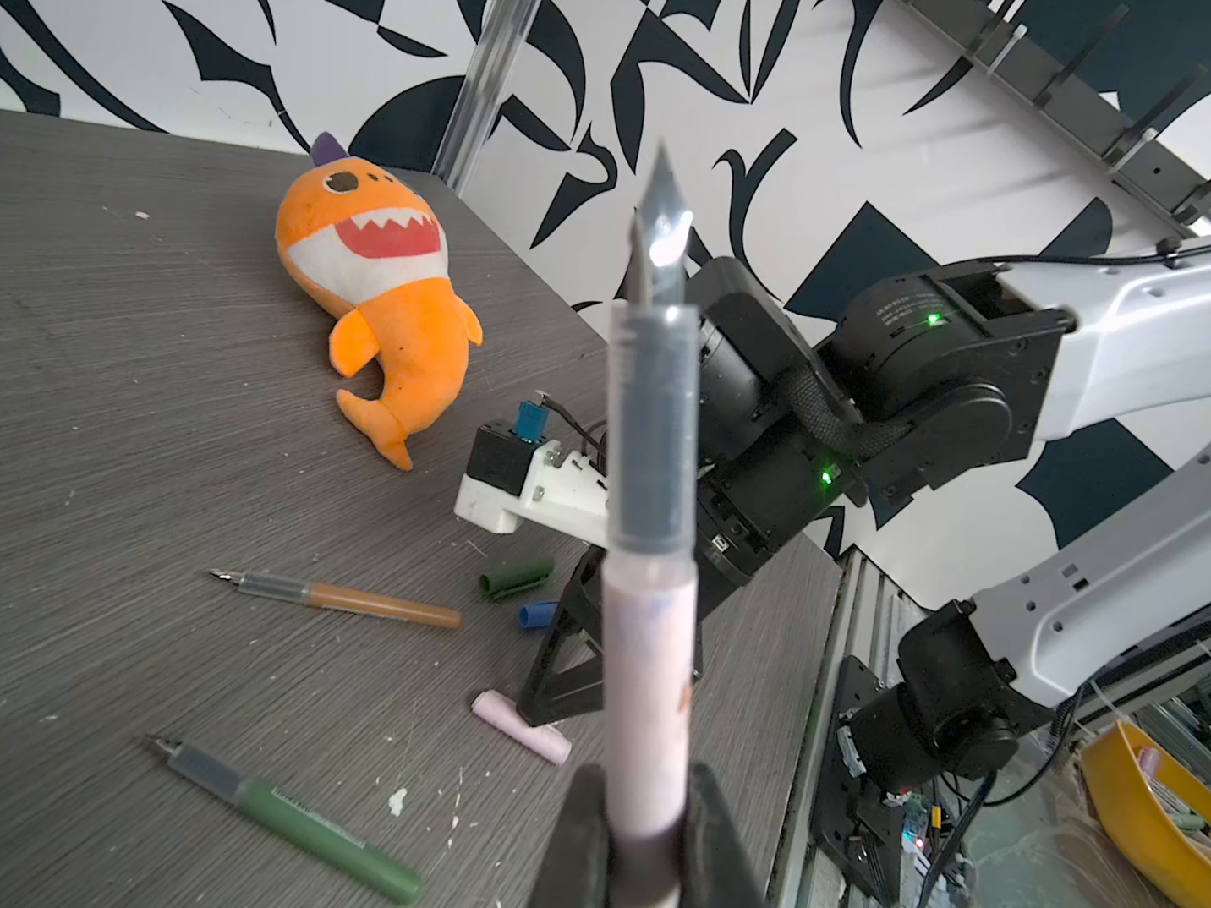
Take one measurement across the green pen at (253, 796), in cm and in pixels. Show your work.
True size ~ 12.1 cm
Opposite edges: (155, 735), (417, 897)
Size in the image = sqrt((417 - 155)**2 + (897 - 735)**2) = 308 px
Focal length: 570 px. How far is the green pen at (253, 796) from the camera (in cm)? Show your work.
Depth = focal length * true size / size in the image = 570 * 12.1 / 308 = 22.4 cm
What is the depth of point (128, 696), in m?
0.230
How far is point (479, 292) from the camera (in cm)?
61.2
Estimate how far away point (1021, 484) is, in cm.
63.4
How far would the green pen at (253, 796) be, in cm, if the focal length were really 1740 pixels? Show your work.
Depth = focal length * true size / size in the image = 1740 * 12.1 / 308 = 68.4 cm
